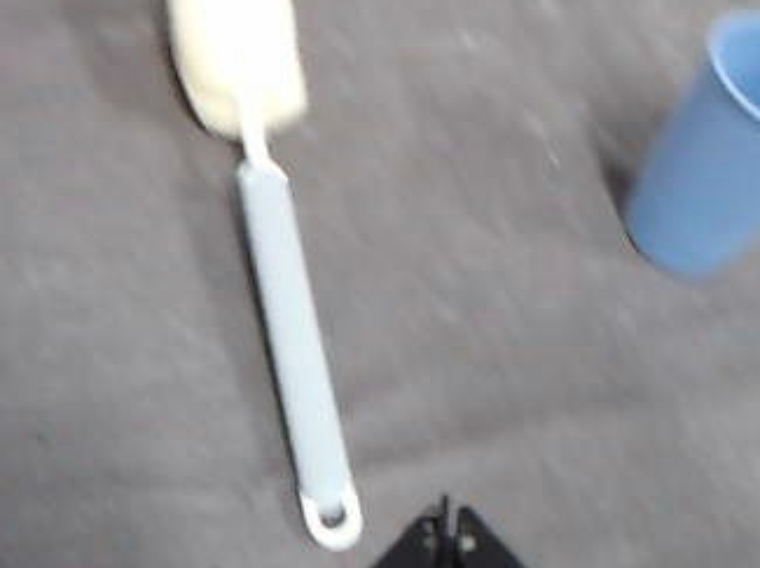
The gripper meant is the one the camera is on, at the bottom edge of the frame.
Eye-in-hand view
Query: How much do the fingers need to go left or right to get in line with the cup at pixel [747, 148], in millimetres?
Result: 123 mm to the right.
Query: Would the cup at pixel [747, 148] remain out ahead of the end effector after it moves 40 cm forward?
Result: No.
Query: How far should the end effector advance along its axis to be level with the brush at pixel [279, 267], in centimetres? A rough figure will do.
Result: 28 cm.
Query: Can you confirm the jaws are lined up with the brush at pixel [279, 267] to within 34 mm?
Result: No.
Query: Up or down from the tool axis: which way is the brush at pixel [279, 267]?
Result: Down.
